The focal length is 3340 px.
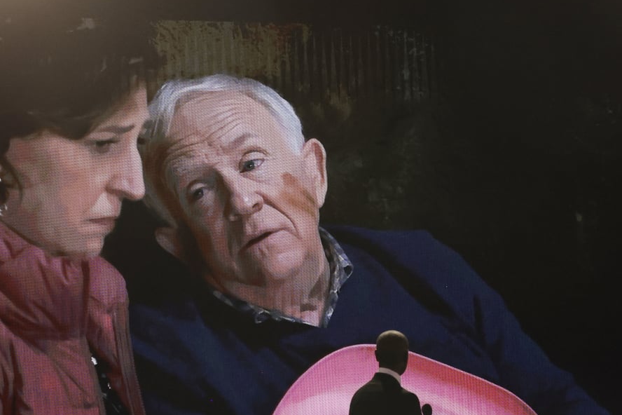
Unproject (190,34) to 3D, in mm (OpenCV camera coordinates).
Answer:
(-642, -923, 17838)

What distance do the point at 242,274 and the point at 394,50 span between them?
4.77 feet

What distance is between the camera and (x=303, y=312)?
693 inches

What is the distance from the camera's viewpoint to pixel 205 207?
1774 cm

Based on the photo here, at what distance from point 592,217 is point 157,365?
8.04 ft

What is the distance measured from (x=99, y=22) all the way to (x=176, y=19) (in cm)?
42

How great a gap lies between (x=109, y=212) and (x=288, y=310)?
107 cm

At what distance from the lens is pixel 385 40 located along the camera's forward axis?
58.6 feet

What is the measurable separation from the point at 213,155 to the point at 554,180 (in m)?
1.82

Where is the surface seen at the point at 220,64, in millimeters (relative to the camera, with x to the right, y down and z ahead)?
(-484, -764, 17810)

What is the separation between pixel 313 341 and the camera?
1758cm

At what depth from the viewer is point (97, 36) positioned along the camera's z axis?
17731 millimetres

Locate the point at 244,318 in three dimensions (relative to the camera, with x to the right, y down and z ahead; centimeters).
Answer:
(-35, 58, 1757)

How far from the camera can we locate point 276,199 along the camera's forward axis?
17767 mm

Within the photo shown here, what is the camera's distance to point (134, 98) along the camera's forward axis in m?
17.7

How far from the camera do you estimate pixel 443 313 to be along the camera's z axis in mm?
17647

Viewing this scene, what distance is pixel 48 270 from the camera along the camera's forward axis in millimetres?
17500

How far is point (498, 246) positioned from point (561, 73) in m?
0.99
